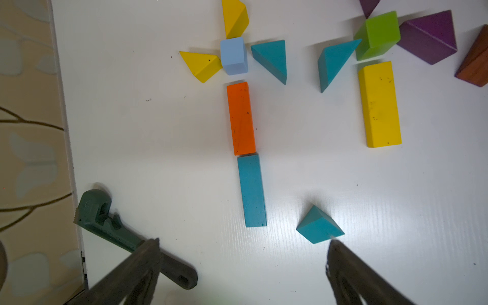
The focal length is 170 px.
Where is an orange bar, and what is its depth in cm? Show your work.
Position in the image: (238, 91)
Opposite edges: (230, 120), (251, 117)
Size in the image = sqrt((251 - 230)^2 + (120 - 117)^2) = 21 px
Physical size ≈ 2.9 cm
Distance from the camera = focal length * physical size / size in the image = 170 * 2.9 / 21 = 23.5 cm
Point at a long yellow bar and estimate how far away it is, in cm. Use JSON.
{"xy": [377, 83], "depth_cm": 19.7}
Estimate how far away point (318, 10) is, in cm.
21.8
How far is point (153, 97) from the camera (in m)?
0.27
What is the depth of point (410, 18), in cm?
20.0
